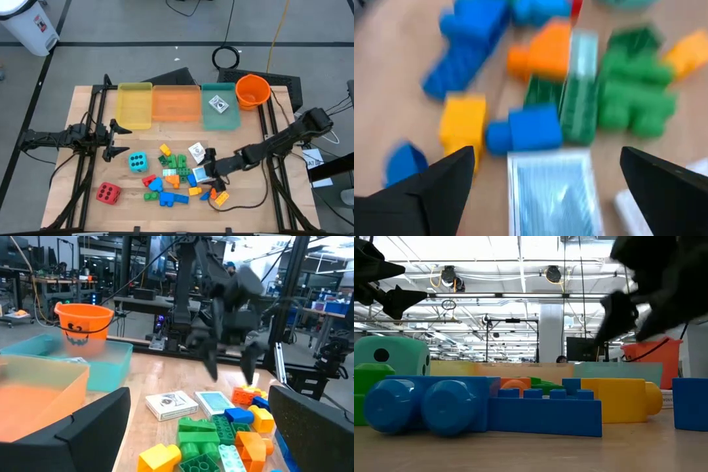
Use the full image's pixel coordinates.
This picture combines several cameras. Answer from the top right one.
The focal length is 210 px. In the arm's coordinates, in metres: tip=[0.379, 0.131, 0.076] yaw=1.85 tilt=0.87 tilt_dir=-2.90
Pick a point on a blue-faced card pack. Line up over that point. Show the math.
Blue-faced card pack: at (555, 190)
Spot straight below the gripper: (540, 181)
Offset right in the picture: about 0.012 m
Offset up in the picture: about -0.006 m
Picture right, in the arm's axes = (cos(yaw), sin(yaw)) = (cos(1.85), sin(1.85)) = (-0.276, 0.961)
Picture up, in the arm's axes = (-sin(yaw), cos(yaw)) = (-0.961, -0.276)
Move = offset right * picture right + offset up * picture up = 0.012 * (-0.276, 0.961) + (-0.006) * (-0.961, -0.276) = (0.002, 0.013) m
Target = tip + move = (0.379, 0.131) + (0.002, 0.013) = (0.381, 0.144) m
Distance to move = sqrt(0.002^2 + 0.013^2) = 0.013 m
Lined up before the move (within 0.02 m)? 0.013 < 0.02, so yes
